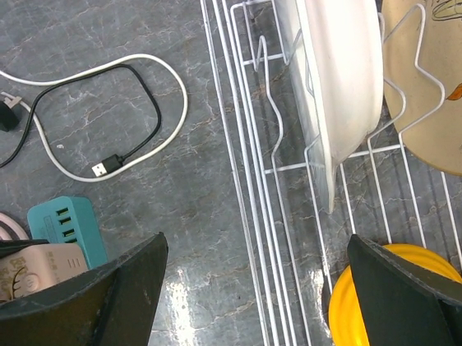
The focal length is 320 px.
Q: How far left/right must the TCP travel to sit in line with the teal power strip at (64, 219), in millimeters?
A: From here, 188 mm to the left.
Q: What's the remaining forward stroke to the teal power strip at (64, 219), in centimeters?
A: The teal power strip at (64, 219): 10.4 cm.
